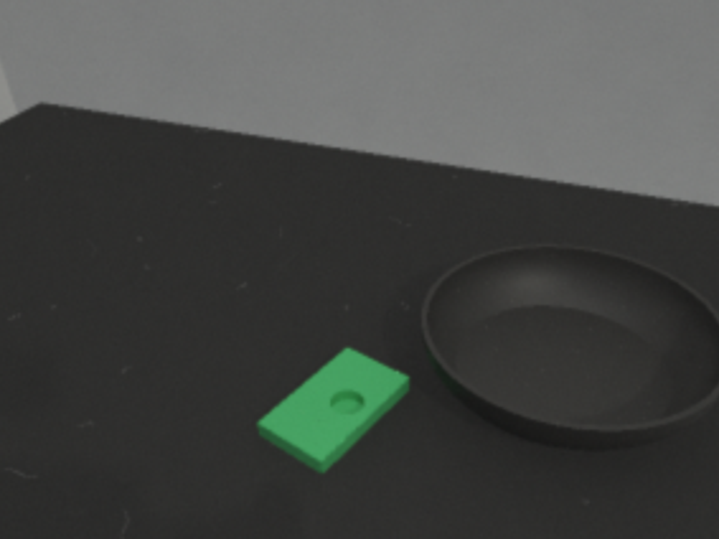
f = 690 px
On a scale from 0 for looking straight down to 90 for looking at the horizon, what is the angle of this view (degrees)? 56
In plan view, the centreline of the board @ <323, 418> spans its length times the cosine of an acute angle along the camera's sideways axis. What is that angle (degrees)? 53
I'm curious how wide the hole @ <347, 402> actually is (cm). 1.6
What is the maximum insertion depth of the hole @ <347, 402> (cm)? 0.6
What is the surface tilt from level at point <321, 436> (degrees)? 1
